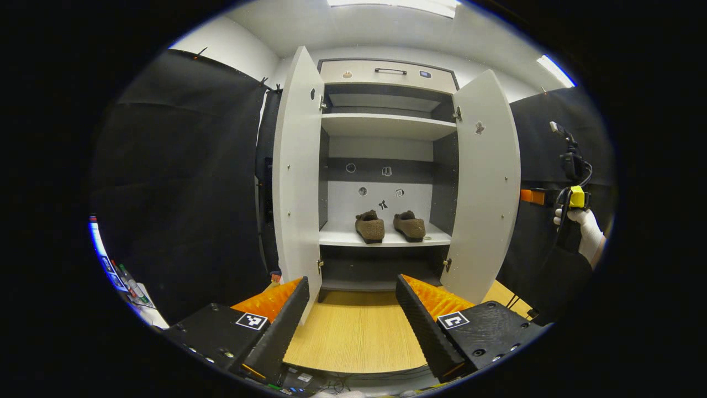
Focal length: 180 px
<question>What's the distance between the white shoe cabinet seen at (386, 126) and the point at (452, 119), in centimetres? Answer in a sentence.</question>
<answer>The actual distance between the white shoe cabinet seen at (386, 126) and the point at (452, 119) is close to 26.1 cm.</answer>
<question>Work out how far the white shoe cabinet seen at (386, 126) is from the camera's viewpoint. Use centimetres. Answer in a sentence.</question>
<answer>In camera coordinates, the white shoe cabinet seen at (386, 126) has a depth of 59.3 cm.</answer>
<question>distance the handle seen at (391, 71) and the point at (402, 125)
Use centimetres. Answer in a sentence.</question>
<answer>Going straight from the handle seen at (391, 71) to the point at (402, 125) covers 25.7 cm.</answer>
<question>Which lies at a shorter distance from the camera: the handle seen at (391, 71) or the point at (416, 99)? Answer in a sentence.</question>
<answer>Comparing the handle seen at (391, 71) and the point at (416, 99), the smaller distance from the camera belongs to the handle seen at (391, 71).</answer>
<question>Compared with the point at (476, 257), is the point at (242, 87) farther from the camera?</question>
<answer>Yep</answer>
